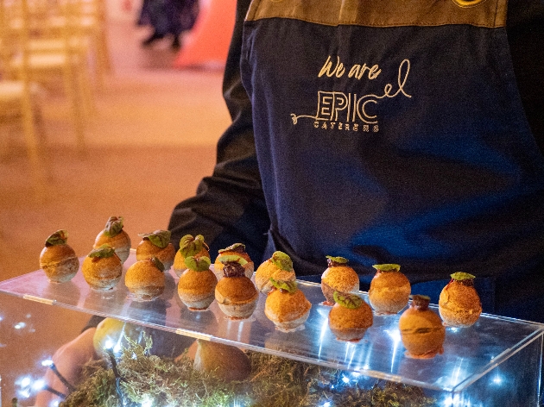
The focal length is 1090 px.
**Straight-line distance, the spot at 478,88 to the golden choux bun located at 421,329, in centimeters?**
29.0

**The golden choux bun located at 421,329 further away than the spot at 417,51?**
No.

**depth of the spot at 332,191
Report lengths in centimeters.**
113.6

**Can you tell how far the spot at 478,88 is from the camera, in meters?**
1.051

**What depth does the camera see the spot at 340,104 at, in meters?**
1.119

